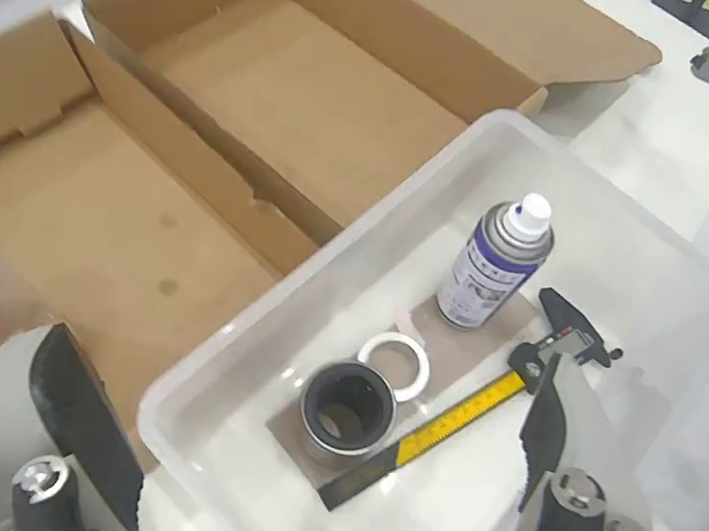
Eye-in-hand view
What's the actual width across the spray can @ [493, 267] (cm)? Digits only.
4.1
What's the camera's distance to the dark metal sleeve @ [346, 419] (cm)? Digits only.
27.1
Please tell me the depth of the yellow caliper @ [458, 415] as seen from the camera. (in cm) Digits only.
30.7
